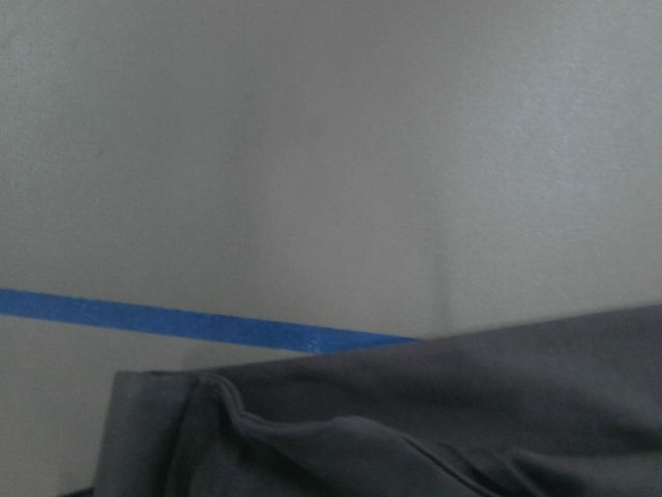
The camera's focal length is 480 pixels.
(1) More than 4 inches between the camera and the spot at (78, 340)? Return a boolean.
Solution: True
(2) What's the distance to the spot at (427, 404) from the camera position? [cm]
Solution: Approximately 18 centimetres.
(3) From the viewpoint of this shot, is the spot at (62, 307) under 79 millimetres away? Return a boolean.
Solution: False
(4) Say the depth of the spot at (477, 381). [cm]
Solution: Approximately 17 centimetres.
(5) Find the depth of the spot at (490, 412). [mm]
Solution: Approximately 173 millimetres.
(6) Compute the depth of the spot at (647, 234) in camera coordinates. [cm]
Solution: Approximately 19 centimetres.
